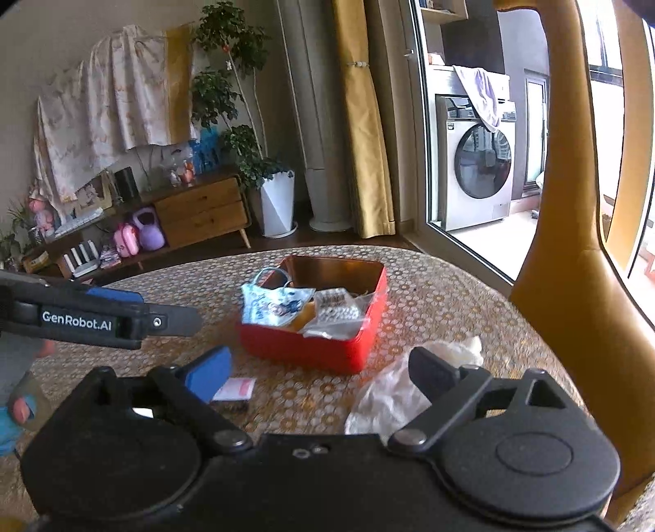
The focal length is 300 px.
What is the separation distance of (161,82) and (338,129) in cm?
110.4

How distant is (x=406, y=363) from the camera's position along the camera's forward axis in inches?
13.52

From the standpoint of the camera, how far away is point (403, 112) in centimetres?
128.7

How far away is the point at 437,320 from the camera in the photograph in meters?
0.433

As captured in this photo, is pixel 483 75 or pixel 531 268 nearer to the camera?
pixel 531 268

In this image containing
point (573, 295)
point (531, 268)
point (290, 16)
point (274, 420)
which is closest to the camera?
point (274, 420)

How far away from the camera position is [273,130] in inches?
64.11

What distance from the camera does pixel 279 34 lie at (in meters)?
1.296

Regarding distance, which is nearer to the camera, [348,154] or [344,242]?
[348,154]

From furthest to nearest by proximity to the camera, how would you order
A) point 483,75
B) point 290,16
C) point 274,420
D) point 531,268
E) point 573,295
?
point 483,75, point 290,16, point 531,268, point 573,295, point 274,420

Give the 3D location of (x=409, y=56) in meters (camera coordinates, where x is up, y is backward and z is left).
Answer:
(1.018, -1.089, -0.408)

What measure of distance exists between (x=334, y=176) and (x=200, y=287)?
123.1 cm

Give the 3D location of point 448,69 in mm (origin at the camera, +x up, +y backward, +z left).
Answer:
(1097, -1228, -672)

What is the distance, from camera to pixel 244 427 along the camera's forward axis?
328 millimetres

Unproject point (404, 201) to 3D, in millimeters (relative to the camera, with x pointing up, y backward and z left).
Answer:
(409, -1557, -446)

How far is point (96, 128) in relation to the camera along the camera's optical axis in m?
1.303

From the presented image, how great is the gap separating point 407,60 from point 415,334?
1.343 meters

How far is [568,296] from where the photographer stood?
0.497 meters

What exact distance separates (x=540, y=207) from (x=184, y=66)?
1872mm

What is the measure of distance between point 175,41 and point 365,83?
1176mm

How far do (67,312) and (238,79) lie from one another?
1751 mm

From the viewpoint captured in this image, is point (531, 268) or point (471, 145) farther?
point (471, 145)

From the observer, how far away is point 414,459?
1.91 inches
